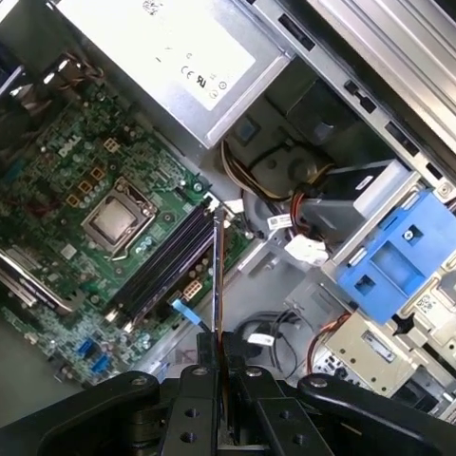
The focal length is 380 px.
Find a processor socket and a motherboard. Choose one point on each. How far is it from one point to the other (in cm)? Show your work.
Processor socket: pixel (123, 213), depth: about 37.9 cm
Motherboard: pixel (91, 235), depth: about 37.9 cm
Gap in the image plane: about 3.9 cm
Depth gap = 37.9 - 37.9 = 0.0 cm
Straight-line distance = sqrt(gap in the image plane^2 + depth gap^2) = sqrt(3.9^2 + 0.0^2) = 3.9 cm
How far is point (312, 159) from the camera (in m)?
0.39
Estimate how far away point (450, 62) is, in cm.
38.8
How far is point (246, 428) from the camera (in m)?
0.10
